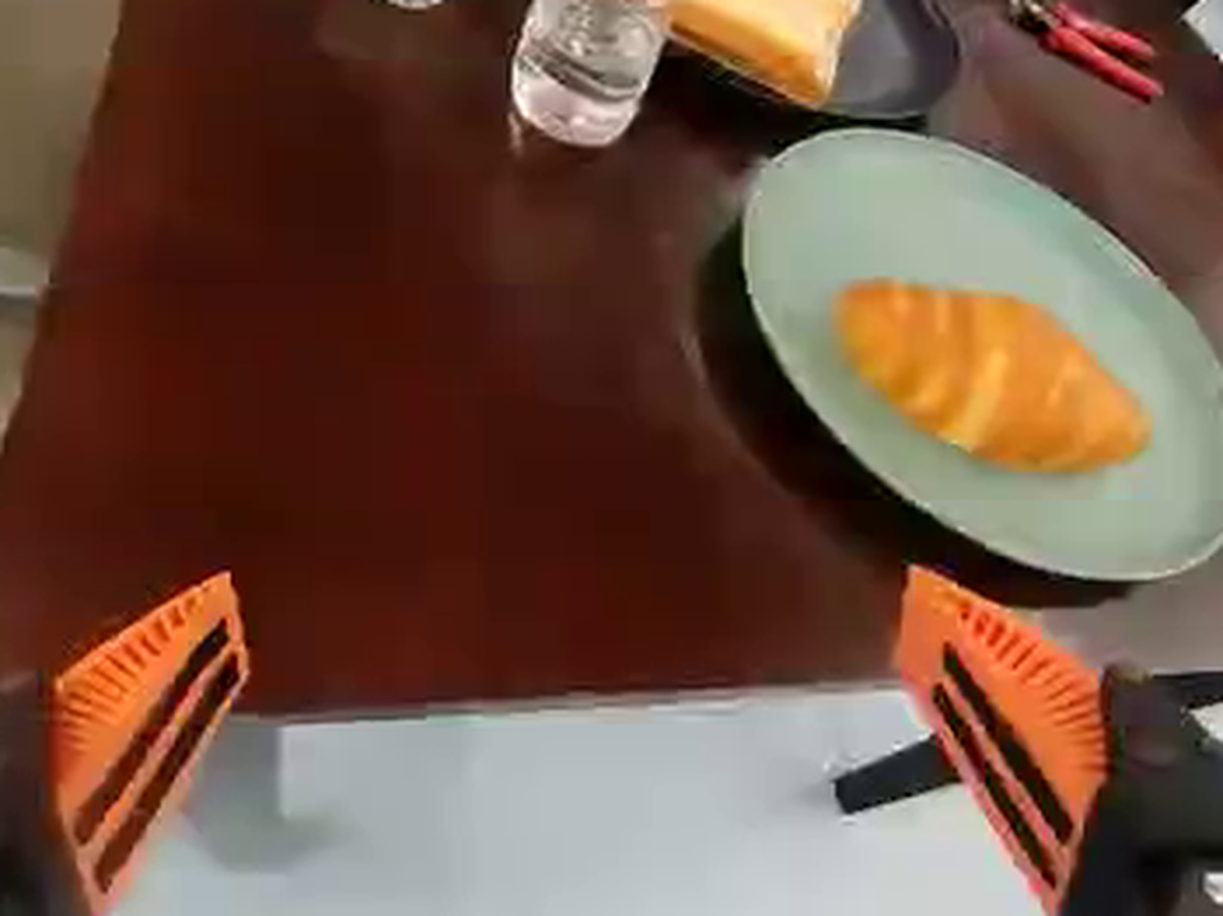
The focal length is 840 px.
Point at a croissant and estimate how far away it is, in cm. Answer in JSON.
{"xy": [994, 375], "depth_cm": 33.5}
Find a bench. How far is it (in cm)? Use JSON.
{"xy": [400, 354], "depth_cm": 30.3}
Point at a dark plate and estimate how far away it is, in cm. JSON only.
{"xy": [906, 61], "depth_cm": 52.2}
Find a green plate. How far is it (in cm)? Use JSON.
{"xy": [892, 201], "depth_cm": 42.7}
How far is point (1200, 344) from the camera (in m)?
0.418
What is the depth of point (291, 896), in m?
0.792
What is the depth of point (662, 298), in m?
0.357
